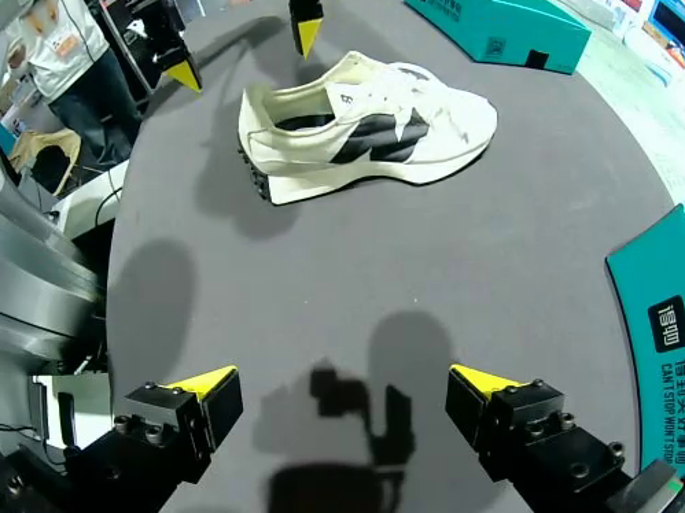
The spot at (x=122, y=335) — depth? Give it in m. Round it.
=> about 0.26 metres
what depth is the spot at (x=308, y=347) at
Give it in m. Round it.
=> about 0.25 metres
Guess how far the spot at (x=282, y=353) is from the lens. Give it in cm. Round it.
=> about 24 centimetres
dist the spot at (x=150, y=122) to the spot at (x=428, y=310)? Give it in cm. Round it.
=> about 53 centimetres
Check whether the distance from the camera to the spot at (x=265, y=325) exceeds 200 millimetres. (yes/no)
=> yes
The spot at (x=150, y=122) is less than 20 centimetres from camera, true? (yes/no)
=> no
